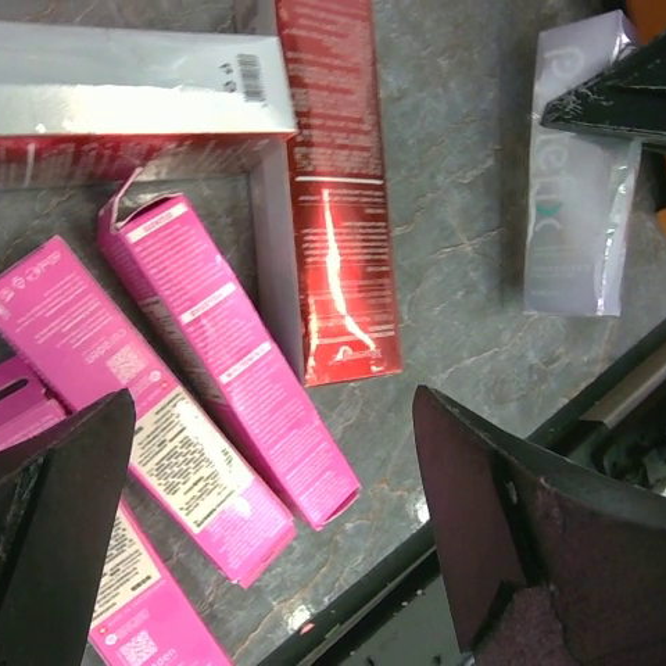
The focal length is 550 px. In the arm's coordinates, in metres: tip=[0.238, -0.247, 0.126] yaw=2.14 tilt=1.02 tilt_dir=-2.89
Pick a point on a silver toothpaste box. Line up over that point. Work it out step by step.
Silver toothpaste box: at (583, 176)
Where the gripper would land: (182, 391)
Offset right in the image ≈ 0.238 m
Offset up in the image ≈ 0.122 m
Image right, in the arm's axes = (cos(yaw), sin(yaw)) = (cos(2.14), sin(2.14)) = (-0.539, 0.842)
Image up, in the arm's axes = (-sin(yaw), cos(yaw)) = (-0.842, -0.539)
Move = offset right × image right + offset up × image up = 0.238 × (-0.539, 0.842) + 0.122 × (-0.842, -0.539) = (-0.231, 0.135) m
Target = tip + move = (0.238, -0.247) + (-0.231, 0.135) = (0.007, -0.112) m
Length of the move = √((-0.231)² + 0.135²) = 0.268 m
Lined up to begin with (within 0.02 m)? 0.268 ≥ 0.02, so no
